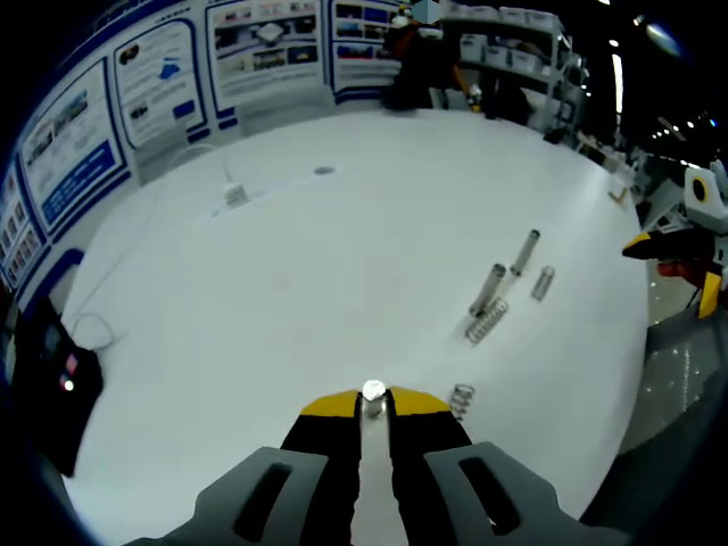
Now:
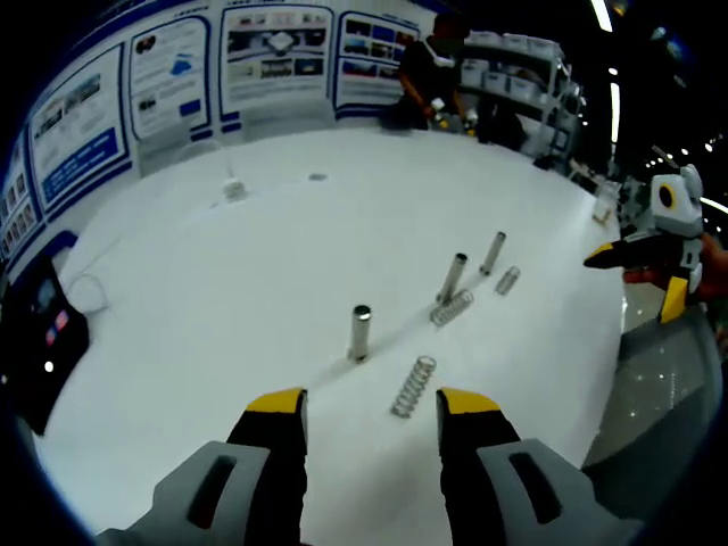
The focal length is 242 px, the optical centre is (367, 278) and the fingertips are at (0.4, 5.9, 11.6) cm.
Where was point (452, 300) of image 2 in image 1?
[486, 312]
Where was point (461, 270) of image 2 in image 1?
[499, 281]
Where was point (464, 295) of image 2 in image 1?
[498, 304]
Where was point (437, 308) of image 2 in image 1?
[472, 323]
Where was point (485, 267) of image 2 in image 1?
[516, 268]
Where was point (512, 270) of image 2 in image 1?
[547, 269]
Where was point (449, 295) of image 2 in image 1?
[483, 306]
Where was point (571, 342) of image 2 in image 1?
[605, 346]
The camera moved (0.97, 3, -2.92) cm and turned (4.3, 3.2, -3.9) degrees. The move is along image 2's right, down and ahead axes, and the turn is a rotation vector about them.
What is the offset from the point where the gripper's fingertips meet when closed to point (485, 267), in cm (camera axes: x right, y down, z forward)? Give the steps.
Same point in image 1: (516, 268)
Lens distortion: noticeable, but triangulation still works here
With the camera's turn undone = (516, 268) rotated by (-4.3, -3.2, 3.9) degrees = (498, 296)
Parallax in y = 296 − 267 = 29 px
Pixels from centre = 296 − 278 = 18 px
Depth = (focal length × move down − pixels from centre × move ahead) ÷ parallax = (242 × 3 − 18 × (-2.92)) ÷ 29 = (726 − (-52.56)) ÷ 29 = 778.56 ÷ 29 = 26.8 cm
Right of the camera ≈ 14.1 cm
Down from the camera ≈ -1.3 cm
Offset = (right, down, depth) − fingertips = (14.1, -1.3, 26.8) − (0.4, 5.9, 11.6) = (13.7, -7.2, 15.2) cm
Would the fingertips close on that exact spot? no
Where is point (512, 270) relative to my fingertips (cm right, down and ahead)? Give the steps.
Same point in image 1: (547, 269)
Lens distortion: noticeable, but triangulation still works here
With the camera's turn undone = (547, 269) rotated by (-4.3, -3.2, 3.9) degrees = (527, 299)
Parallax in y = 299 − 270 = 29 px
Pixels from centre = 299 − 278 = 21 px
Depth = (focal length × move down − pixels from centre × move ahead) ÷ parallax = (242 × 3 − 21 × (-2.92)) ÷ 29 = (726 − (-61.32)) ÷ 29 = 787.32 ÷ 29 = 27.1 cm
Right of the camera ≈ 18.6 cm
Down from the camera ≈ -1.1 cm
Offset = (right, down, depth) − fingertips = (18.6, -1.1, 27.1) − (0.4, 5.9, 11.6) = (18.2, -7.0, 15.5) cm
Would the fingertips close on that exact spot? no
